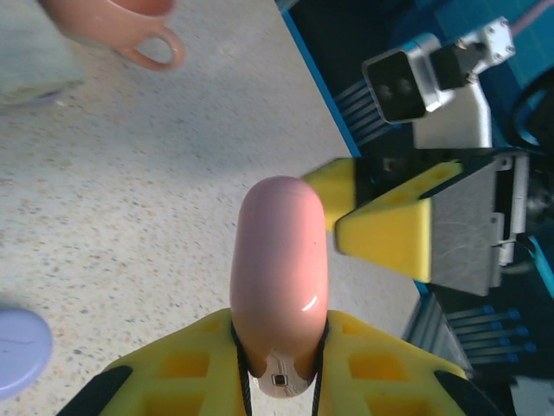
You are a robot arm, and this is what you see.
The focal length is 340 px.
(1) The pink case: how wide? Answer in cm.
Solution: 2.0
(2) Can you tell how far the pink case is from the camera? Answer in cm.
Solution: 6.4
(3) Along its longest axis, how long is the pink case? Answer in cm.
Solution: 5.4
